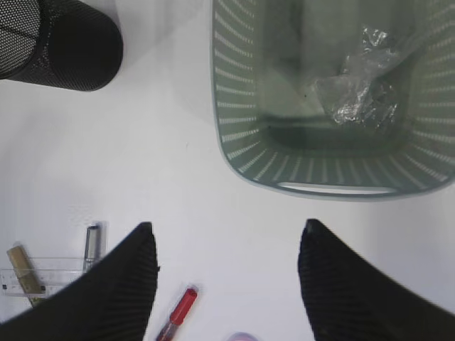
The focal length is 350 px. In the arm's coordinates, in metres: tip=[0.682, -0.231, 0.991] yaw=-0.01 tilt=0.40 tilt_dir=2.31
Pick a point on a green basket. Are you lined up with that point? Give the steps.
Green basket: pixel (303, 154)
Where the gripper would land: (271, 170)
Error right in the picture ≈ 0.019 m
Error up in the picture ≈ 0.003 m
Picture right, in the arm's axes = (cos(yaw), sin(yaw)) = (cos(-0.01), sin(-0.01)) = (1.000, -0.010)
Picture up, in the arm's axes = (-sin(yaw), cos(yaw)) = (0.010, 1.000)
Move = error right * picture right + error up * picture up = 0.019 * (1.000, -0.010) + 0.003 * (0.010, 1.000) = (0.019, 0.003) m
Goal = tip + move = (0.682, -0.231) + (0.019, 0.003) = (0.701, -0.228) m
Distance to move = sqrt(0.019^2 + 0.003^2) = 0.019 m
Lined up (within 0.02 m)? 0.019 < 0.02, so yes
